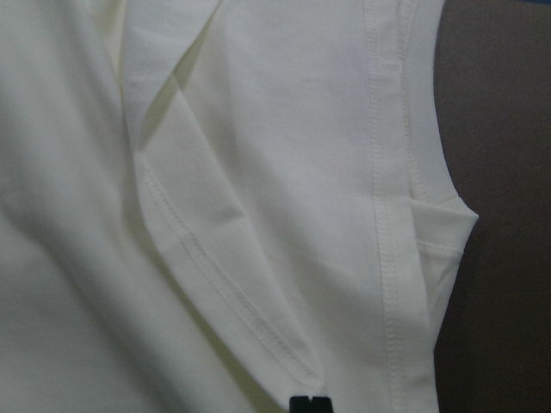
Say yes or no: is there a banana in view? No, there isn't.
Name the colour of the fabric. White or off-white.
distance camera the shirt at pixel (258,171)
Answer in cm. 23.2cm.
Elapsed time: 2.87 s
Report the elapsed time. 2.87 s
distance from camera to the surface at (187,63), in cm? 24.9cm.
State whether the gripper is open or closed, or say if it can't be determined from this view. It can't be determined, because only a small dark tip shows at the bottom edge.
